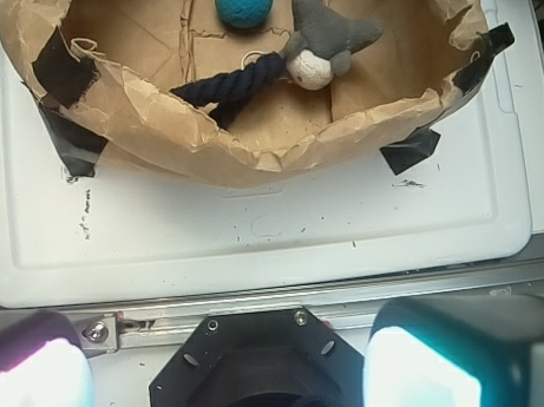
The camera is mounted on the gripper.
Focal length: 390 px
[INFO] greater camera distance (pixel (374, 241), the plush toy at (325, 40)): Pixel (374, 241).
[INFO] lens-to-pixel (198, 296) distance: 27.3 cm.
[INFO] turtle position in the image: Not in frame.
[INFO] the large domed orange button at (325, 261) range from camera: Not in this picture.
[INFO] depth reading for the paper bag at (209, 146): 15.1 cm.
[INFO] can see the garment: N.
